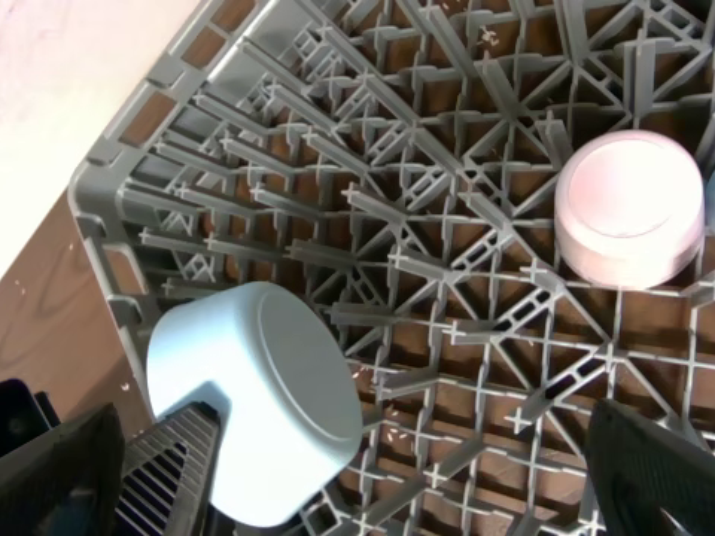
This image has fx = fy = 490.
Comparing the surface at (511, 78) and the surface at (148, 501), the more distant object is the surface at (511, 78).
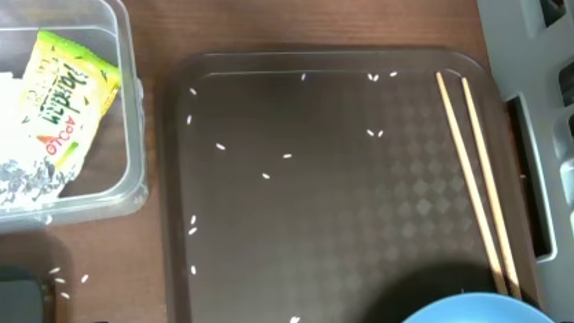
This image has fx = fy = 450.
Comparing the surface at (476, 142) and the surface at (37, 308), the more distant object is the surface at (476, 142).
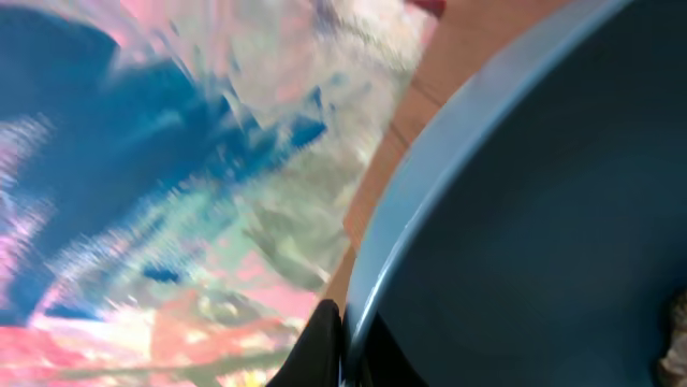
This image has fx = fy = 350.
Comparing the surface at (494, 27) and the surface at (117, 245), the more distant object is the surface at (117, 245).
